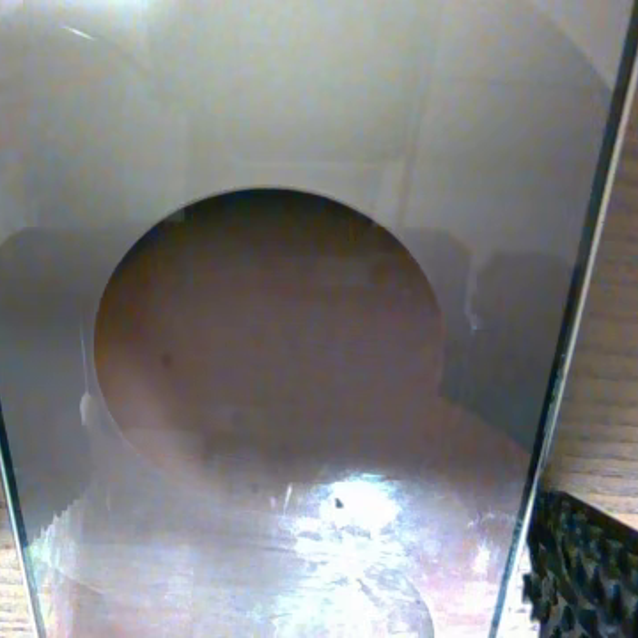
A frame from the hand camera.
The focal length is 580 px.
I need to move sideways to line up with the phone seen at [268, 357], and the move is 0.3 centimeters to the right.
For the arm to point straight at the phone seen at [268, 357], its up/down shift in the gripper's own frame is 3.2 centimeters up.
